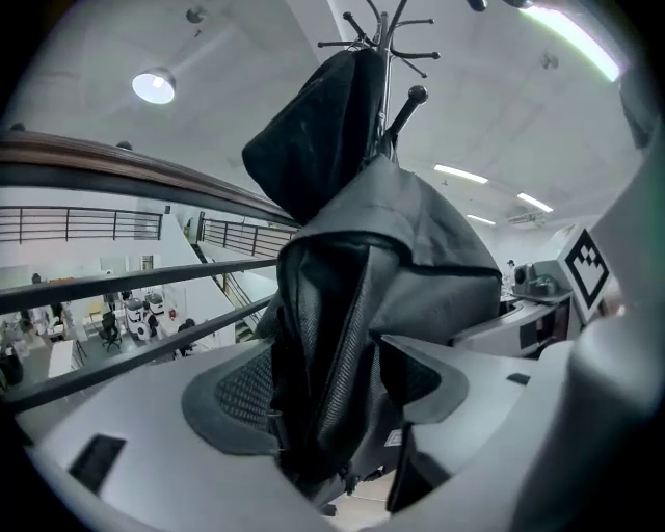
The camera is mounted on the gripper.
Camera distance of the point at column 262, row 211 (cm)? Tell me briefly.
Along the camera's viewing axis, the point at column 262, row 211 is 47.9 centimetres out.

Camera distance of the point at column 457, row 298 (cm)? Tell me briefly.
Along the camera's viewing axis, the point at column 457, row 298 is 9.8 centimetres out.

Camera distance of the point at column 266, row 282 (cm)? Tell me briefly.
Along the camera's viewing axis, the point at column 266, row 282 is 410.4 centimetres out.

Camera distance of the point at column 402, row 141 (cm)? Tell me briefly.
Along the camera's viewing axis, the point at column 402, row 141 is 279.1 centimetres out.

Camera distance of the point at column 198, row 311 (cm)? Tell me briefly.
Along the camera's viewing axis, the point at column 198, row 311 is 290.6 centimetres out.

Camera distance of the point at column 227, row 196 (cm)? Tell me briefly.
Along the camera's viewing axis, the point at column 227, row 196 is 34.3 centimetres out.

